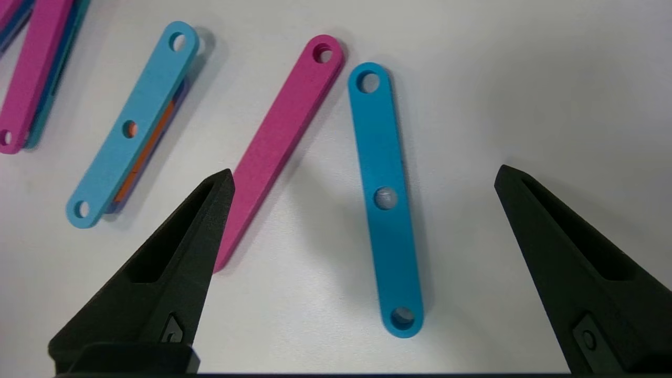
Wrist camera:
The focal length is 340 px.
How far would I have to move to get from the pink strip at (x=278, y=152) to the blue strip at (x=386, y=199) in a straight line? A rough figure will do. Answer: roughly 0.05 meters
Which of these is closer to the viewer: the spot at pixel (x=114, y=249) or the blue strip at (x=386, y=199)? Answer: the blue strip at (x=386, y=199)
What's the distance to the pink strip at (x=278, y=152) from the camera position? A rough figure will do. Answer: roughly 0.16 meters
Camera distance of the spot at pixel (x=183, y=300)? A rough figure will do. Answer: roughly 0.09 meters
How much distance separates the camera from the spot at pixel (x=479, y=231)? A rough figure will do. Answer: roughly 0.14 meters
Seen from the camera, which is farther off, the spot at pixel (x=212, y=317) or the spot at pixel (x=364, y=165)? Answer: the spot at pixel (x=212, y=317)
What is the distance between the camera and the spot at pixel (x=45, y=220)? A rough figure will do. Answer: roughly 0.20 meters
Not the pixel distance, the real one: how far is the spot at pixel (x=145, y=18) from the spot at pixel (x=114, y=249)? A rough figure will do. Answer: roughly 0.13 meters
